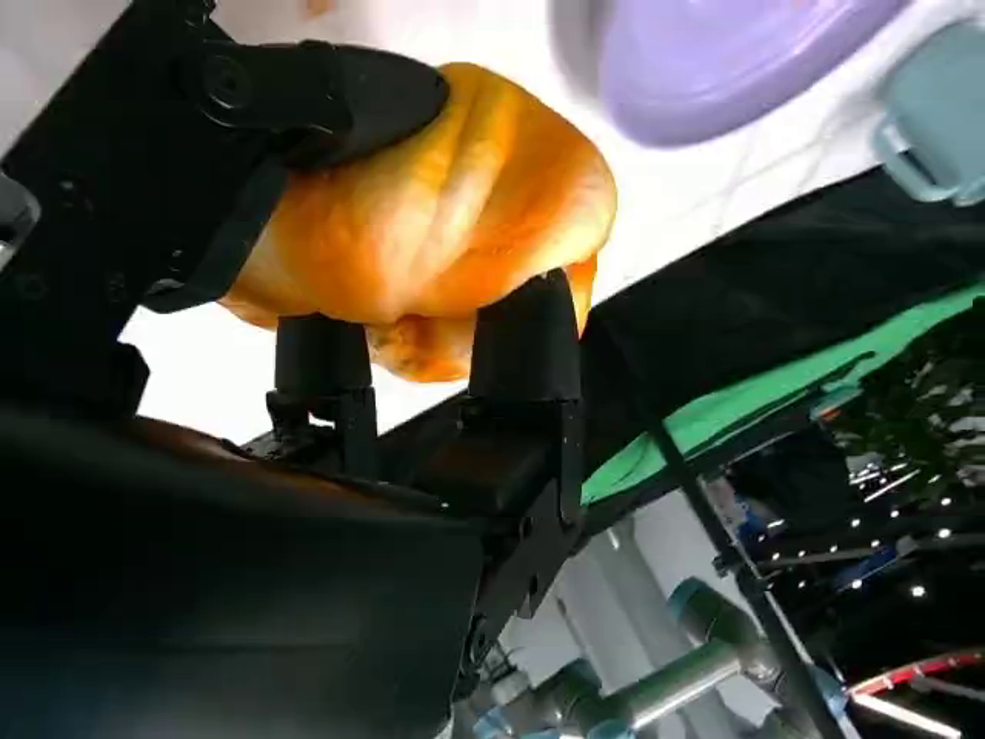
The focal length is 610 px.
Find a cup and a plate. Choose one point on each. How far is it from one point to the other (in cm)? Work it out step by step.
Cup: pixel (939, 108), depth ≈ 38.4 cm
Plate: pixel (724, 63), depth ≈ 27.7 cm
Difference in the image plane ≈ 18.2 cm
Depth difference = 38.4 − 27.7 = 10.7 cm
Distance = √(difference in the image plane² + depth difference²) = √(18.2² + 10.7²) = 21.1 cm
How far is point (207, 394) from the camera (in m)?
0.337
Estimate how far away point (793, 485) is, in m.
2.812
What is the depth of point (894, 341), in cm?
97.9
